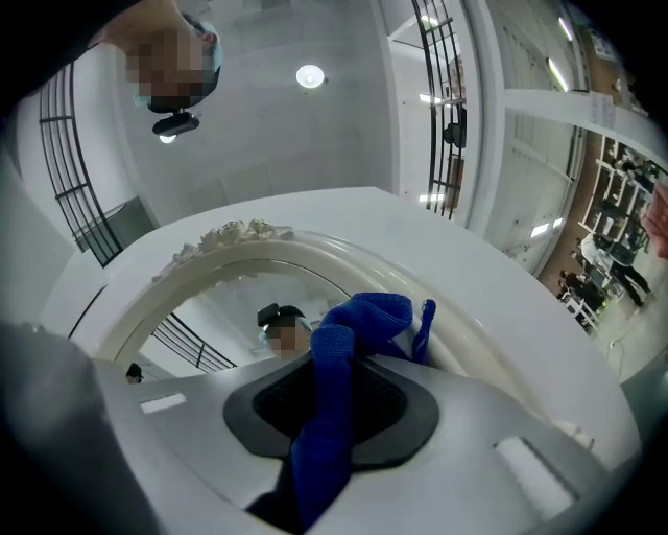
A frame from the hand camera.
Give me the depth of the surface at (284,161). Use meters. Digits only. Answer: 3.028
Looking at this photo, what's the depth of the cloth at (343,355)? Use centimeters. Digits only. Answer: 8.6
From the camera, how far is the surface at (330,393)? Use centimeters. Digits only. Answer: 7.8
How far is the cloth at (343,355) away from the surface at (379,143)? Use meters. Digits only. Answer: 4.387
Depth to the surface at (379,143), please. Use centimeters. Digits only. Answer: 305.1
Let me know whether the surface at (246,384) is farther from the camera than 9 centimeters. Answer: no
